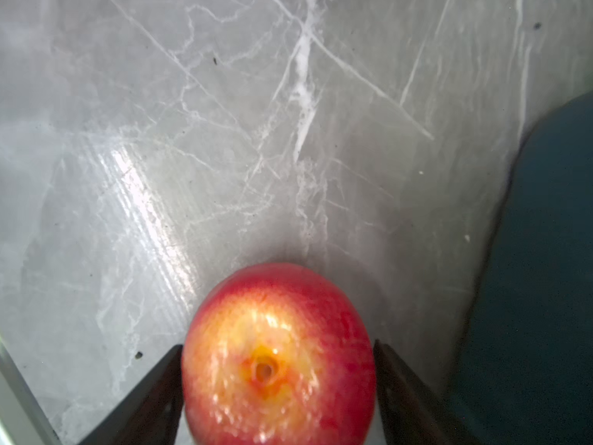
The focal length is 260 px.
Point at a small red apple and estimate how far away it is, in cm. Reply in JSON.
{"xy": [279, 375], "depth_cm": 7.0}
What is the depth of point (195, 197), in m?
0.115
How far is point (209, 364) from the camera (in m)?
0.072
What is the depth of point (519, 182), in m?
0.115
